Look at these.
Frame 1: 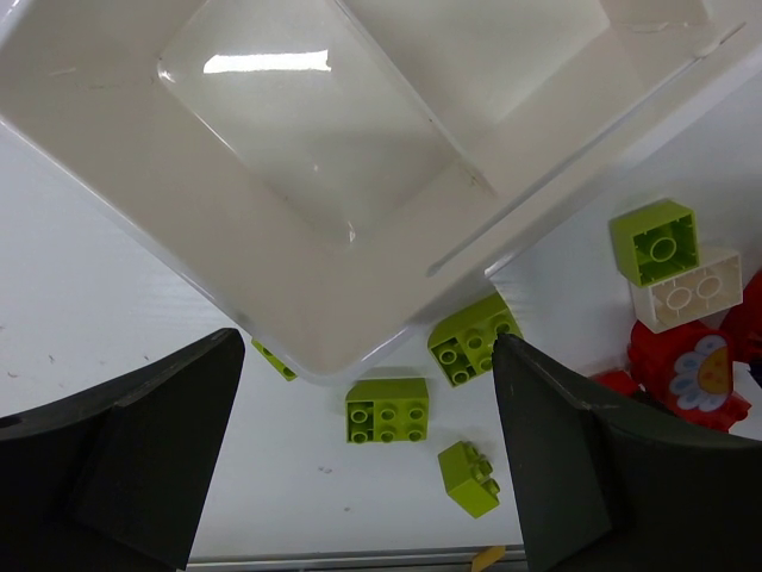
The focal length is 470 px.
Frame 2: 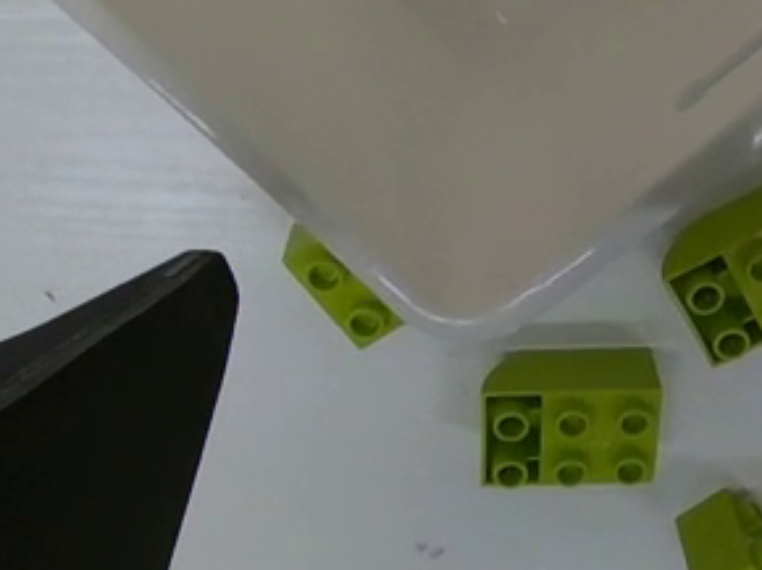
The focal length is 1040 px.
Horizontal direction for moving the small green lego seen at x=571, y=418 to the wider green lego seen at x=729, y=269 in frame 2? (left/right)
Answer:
right
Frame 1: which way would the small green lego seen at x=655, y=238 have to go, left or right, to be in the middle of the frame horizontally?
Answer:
left
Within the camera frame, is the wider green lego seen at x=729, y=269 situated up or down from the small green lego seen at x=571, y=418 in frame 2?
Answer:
up
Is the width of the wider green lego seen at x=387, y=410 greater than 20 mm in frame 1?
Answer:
Yes
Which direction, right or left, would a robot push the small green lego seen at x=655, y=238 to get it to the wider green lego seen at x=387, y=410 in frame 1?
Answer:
left
